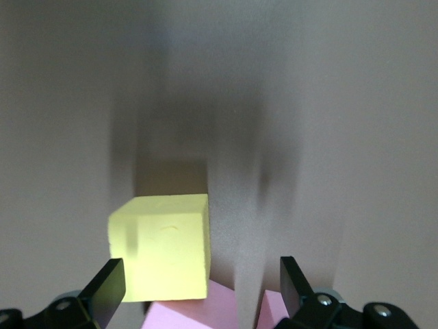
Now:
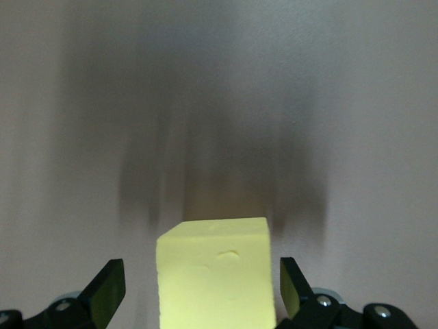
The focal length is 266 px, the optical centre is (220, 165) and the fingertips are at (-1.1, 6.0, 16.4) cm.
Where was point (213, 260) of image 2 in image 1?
[157, 234]
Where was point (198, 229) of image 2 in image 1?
[147, 206]
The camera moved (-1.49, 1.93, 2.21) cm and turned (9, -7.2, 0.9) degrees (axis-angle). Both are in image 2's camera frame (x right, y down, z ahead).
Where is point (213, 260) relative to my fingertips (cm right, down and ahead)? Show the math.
In image 1: (157, 234)
Lens distortion: small
Corrected for the turn = (157, 234) rotated by (-9, 7.2, -0.9) degrees = (190, 280)
Shift in x = 190 − 213 = -23 px
Pixels from centre = 190 − 220 = -30 px
Depth = (focal length × move right − pixels from centre × move ahead) / shift = (266 × (-1.49) − (-30) × 2.21) / (-23) = (-396.34 − (-66.3)) / (-23) = -330.04 / (-23) = 14.3 cm
Right of the camera = (x − centre x) × depth / focal length = (213 − 220) × 14.3 / 266 = -0.4 cm
Down from the camera = (y − centre y) × depth / focal length = (260 − 165) × 14.3 / 266 = 5.1 cm
From the fingertips = (right, down, depth) − fingertips = (-0.4, 5.1, 14.3) − (-1.1, 6.0, 16.4) = (0.7, -0.9, -2.1) cm
Between the fingers? maybe
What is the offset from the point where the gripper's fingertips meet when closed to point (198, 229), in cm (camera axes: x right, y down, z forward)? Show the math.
In image 1: (147, 206)
Lens distortion: small
Corrected for the turn = (147, 206) rotated by (-9, 7.2, -0.9) degrees = (181, 249)
Shift in y = 249 − 229 = 20 px
Pixels from centre = 249 − 165 = 84 px
Depth = (focal length × move down − pixels from centre × move ahead) / shift = (266 × 1.93 − 84 × 2.21) / 20 = (513.38 − 185.64) / 20 = 327.74 / 20 = 16.4 cm
Right of the camera = (x − centre x) × depth / focal length = (198 − 220) × 16.4 / 266 = -1.4 cm
Down from the camera = (y − centre y) × depth / focal length = (229 − 165) × 16.4 / 266 = 3.9 cm
From the fingertips = (right, down, depth) − fingertips = (-1.4, 3.9, 16.4) − (-1.1, 6.0, 16.4) = (-0.3, -2.1, 0.0) cm
Between the fingers? no
